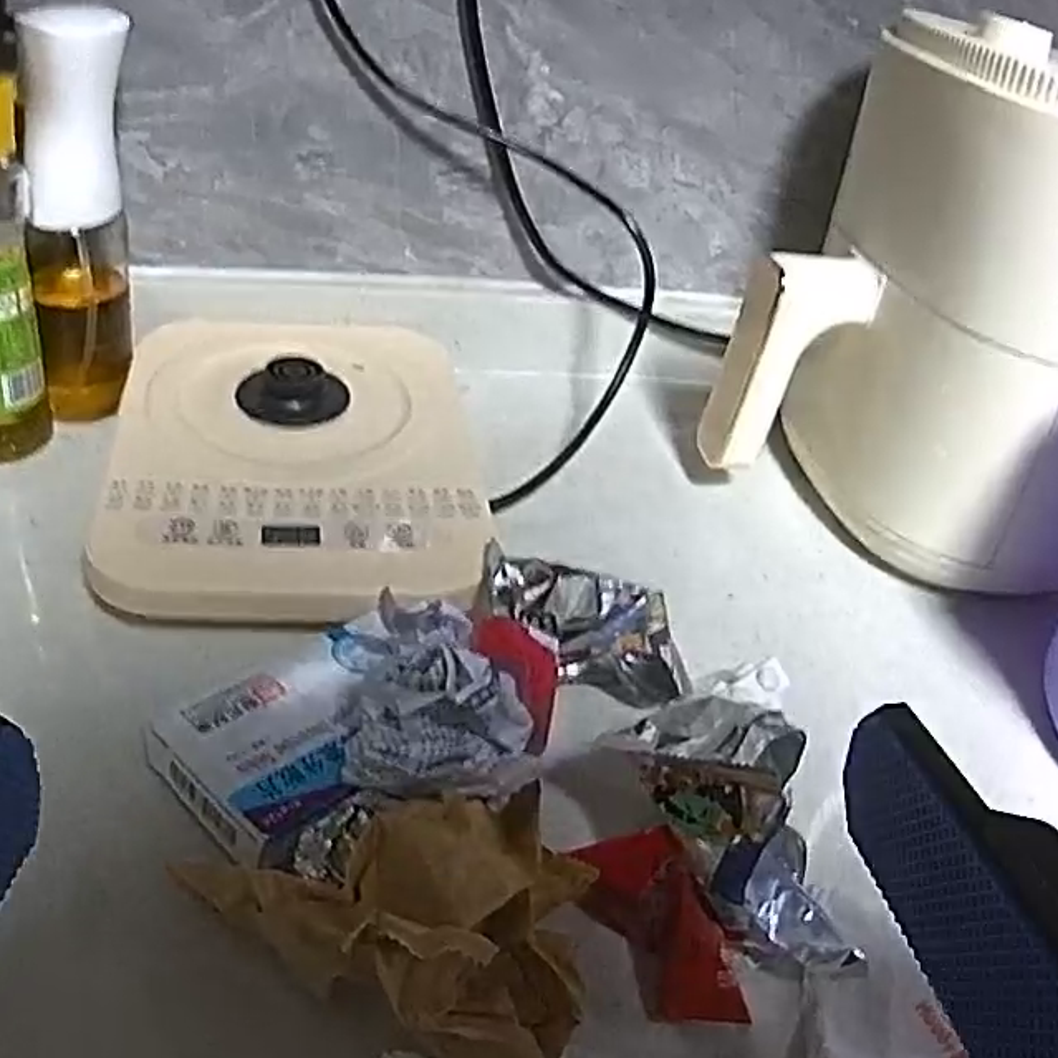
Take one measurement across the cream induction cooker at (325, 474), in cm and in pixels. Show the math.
Real size ≈ 16.8 cm
Edge pixels: (108, 469), (479, 478)
Size in the image = √((479 - 108)² + (478 - 469)²) = 371 px
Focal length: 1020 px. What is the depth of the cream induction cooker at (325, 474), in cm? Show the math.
Distance from the camera = focal length × real size / size in the image = 1020 × 16.8 / 371 = 46.2 cm
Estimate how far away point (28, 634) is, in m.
0.387
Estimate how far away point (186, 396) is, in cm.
49.8
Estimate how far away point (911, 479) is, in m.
0.451
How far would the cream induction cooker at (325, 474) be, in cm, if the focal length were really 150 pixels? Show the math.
Distance from the camera = focal length × real size / size in the image = 150 × 16.8 / 371 = 6.8 cm
